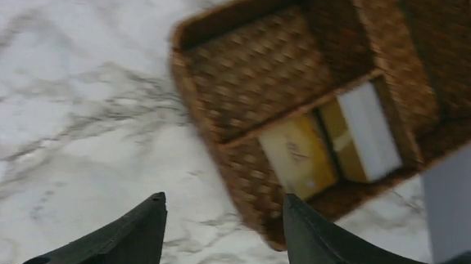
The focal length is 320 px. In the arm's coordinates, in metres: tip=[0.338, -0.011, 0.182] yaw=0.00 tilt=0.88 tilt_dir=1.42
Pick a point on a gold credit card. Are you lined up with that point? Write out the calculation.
Gold credit card: pixel (294, 146)
Spot straight below the gripper: (202, 179)
Offset right in the image ≈ 0.093 m
Offset up in the image ≈ 0.031 m
Image right, in the arm's axes = (cos(yaw), sin(yaw)) = (cos(0.00), sin(0.00)) = (1.000, 0.000)
Image up, in the arm's axes = (-sin(yaw), cos(yaw)) = (0.000, 1.000)
Move = offset right × image right + offset up × image up = 0.093 × (1.000, 0.000) + 0.031 × (0.000, 1.000) = (0.093, 0.031) m
New position = tip + move = (0.338, -0.011) + (0.093, 0.031) = (0.431, 0.020) m
Distance to move = √(0.093² + 0.031²) = 0.098 m
Lined up (within 0.02 m)? 0.098 ≥ 0.02, so no
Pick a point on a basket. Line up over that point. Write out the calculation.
Basket: pixel (269, 55)
Spot straight below the gripper: (202, 179)
Offset right in the image ≈ 0.067 m
Offset up in the image ≈ 0.123 m
Image right, in the arm's axes = (cos(yaw), sin(yaw)) = (cos(0.00), sin(0.00)) = (1.000, 0.000)
Image up, in the arm's axes = (-sin(yaw), cos(yaw)) = (0.000, 1.000)
Move = offset right × image right + offset up × image up = 0.067 × (1.000, 0.000) + 0.123 × (0.000, 1.000) = (0.067, 0.123) m
New position = tip + move = (0.338, -0.011) + (0.067, 0.123) = (0.405, 0.112) m
Distance to move = √(0.067² + 0.123²) = 0.140 m
Already lined up (within 0.02 m)? 0.140 ≥ 0.02, so no
